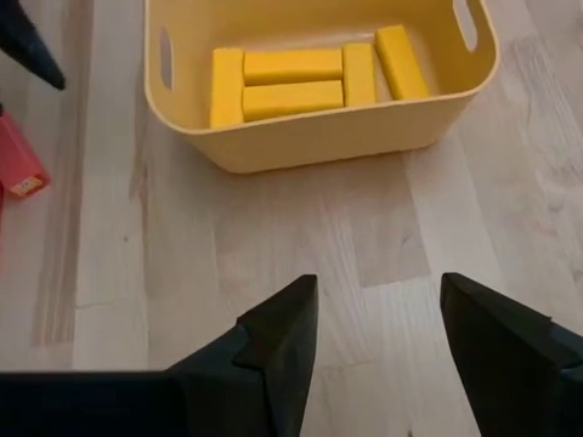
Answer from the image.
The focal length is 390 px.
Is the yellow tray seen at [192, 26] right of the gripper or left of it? Left.
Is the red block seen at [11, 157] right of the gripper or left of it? Left.
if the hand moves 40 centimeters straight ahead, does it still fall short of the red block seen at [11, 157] No.
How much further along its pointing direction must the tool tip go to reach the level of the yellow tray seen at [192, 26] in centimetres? 21.1 centimeters.
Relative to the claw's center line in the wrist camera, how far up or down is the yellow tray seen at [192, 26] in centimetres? Up by 8.8 centimeters.
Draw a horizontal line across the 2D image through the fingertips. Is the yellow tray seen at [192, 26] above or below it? Above.
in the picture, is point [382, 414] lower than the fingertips Yes.
